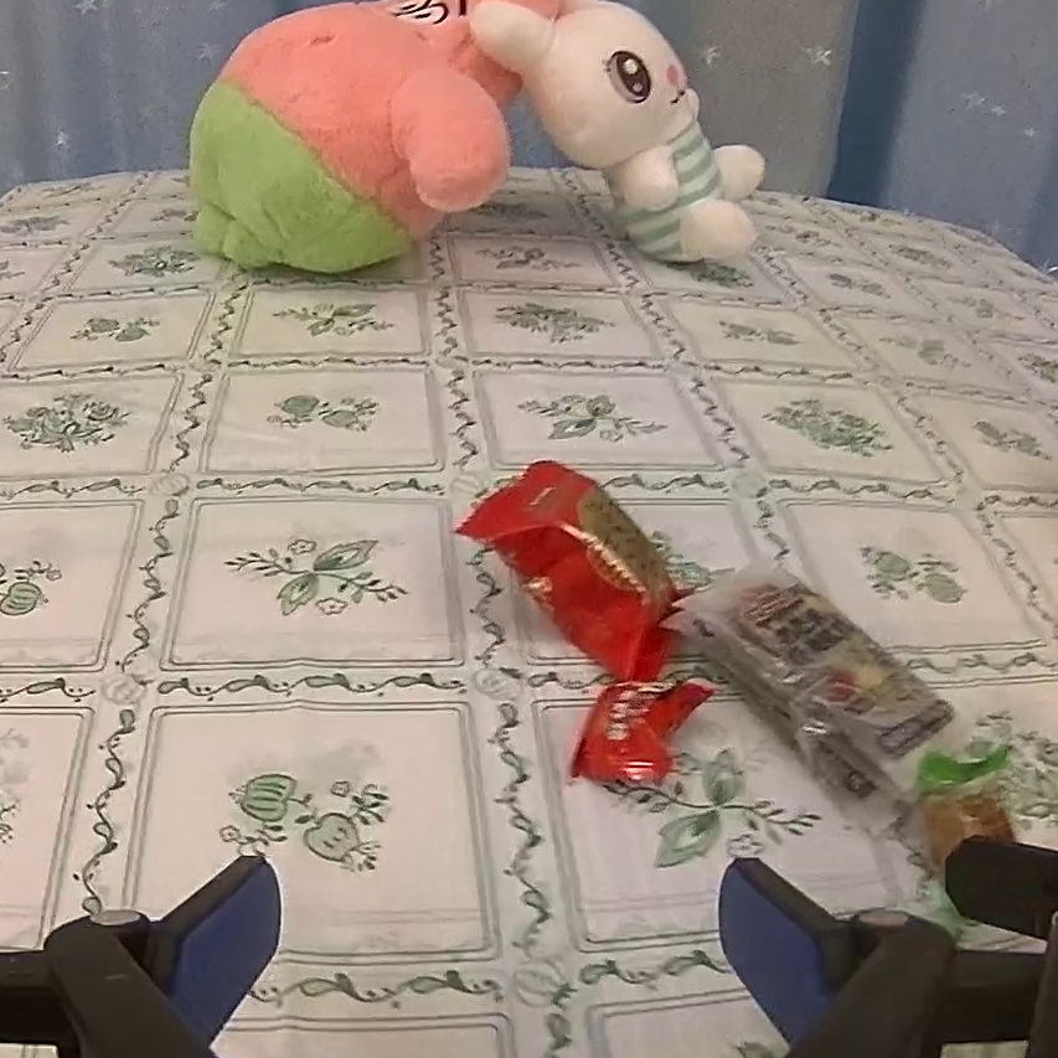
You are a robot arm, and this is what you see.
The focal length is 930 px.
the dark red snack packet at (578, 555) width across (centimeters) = 3
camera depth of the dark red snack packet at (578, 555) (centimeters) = 24
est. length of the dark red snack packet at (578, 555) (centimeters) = 6
